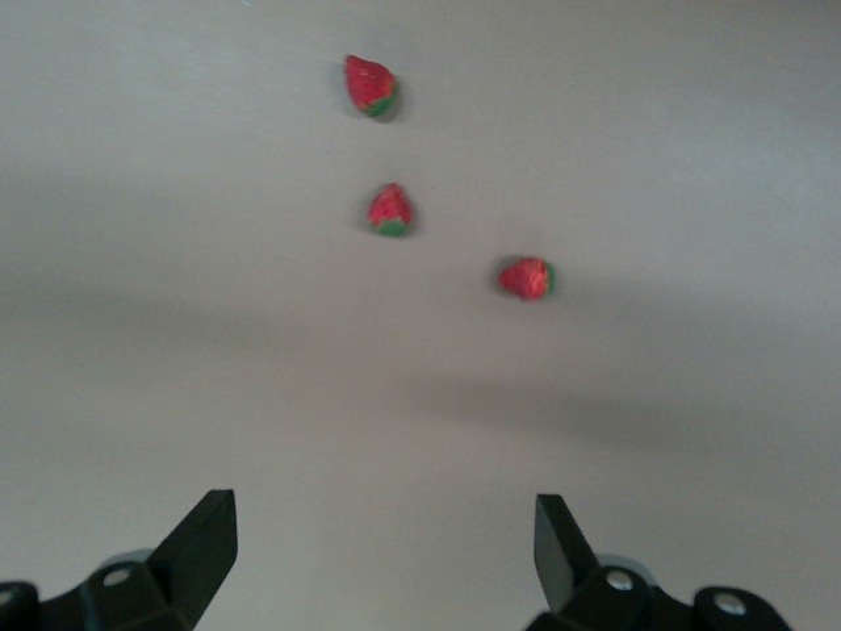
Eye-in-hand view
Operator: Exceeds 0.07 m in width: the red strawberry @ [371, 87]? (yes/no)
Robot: No.
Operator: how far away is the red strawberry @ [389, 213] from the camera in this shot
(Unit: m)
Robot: It's roughly 0.345 m from the lens.
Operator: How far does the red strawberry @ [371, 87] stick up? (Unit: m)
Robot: Its top is 0.025 m up.
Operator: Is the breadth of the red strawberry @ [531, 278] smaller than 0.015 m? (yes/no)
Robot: No.
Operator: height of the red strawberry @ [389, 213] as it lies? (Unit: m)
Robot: Its top is 0.025 m up.
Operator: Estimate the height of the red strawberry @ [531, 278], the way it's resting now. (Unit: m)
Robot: Its top is 0.024 m up.
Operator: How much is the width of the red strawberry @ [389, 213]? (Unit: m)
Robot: 0.030 m, roughly.
